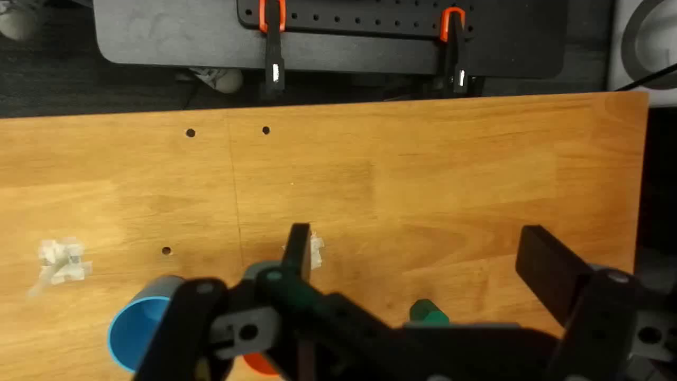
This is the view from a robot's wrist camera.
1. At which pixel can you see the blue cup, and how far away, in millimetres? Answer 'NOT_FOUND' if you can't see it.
(x=138, y=325), 412 millimeters
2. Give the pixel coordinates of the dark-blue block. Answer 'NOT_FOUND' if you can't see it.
NOT_FOUND
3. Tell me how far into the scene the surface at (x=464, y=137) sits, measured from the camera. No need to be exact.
503 millimeters
